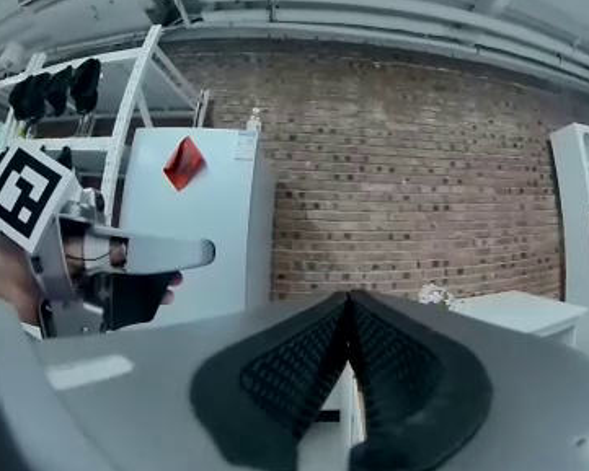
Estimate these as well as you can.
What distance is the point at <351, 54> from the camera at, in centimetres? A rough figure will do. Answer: about 137 cm
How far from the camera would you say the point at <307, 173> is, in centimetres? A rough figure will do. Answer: about 141 cm
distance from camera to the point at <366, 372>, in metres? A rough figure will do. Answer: about 0.10 m
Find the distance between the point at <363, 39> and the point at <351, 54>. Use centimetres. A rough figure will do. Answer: about 16 cm
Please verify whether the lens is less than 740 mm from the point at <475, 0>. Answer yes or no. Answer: no
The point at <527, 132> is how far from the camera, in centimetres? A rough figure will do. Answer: about 123 cm
